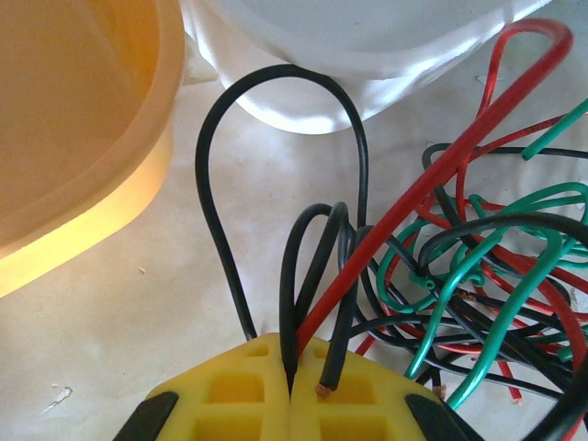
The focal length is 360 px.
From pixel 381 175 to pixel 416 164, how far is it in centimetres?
1.9

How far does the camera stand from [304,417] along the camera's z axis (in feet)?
0.19

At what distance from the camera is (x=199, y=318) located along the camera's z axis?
133 millimetres

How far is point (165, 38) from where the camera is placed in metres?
0.09

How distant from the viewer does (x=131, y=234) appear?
0.14m

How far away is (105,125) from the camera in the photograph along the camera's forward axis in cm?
14.0

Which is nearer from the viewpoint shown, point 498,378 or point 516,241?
point 498,378

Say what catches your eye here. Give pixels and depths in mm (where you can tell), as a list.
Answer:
- black cable (286, 69)
- orange tray (74, 138): 137 mm

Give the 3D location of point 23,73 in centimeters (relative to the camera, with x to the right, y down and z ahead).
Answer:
(-10.3, -5.8, 13.9)

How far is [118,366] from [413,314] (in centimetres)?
10.6

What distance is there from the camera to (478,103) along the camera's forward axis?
178 mm

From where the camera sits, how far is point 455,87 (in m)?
0.18

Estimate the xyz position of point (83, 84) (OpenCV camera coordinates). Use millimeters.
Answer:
(-81, -55, 142)

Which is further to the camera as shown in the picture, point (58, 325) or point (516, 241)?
point (516, 241)

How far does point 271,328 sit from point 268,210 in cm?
4.6

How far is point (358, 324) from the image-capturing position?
13.4 cm

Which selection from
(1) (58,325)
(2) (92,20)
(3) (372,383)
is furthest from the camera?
(2) (92,20)

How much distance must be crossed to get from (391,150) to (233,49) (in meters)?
0.08
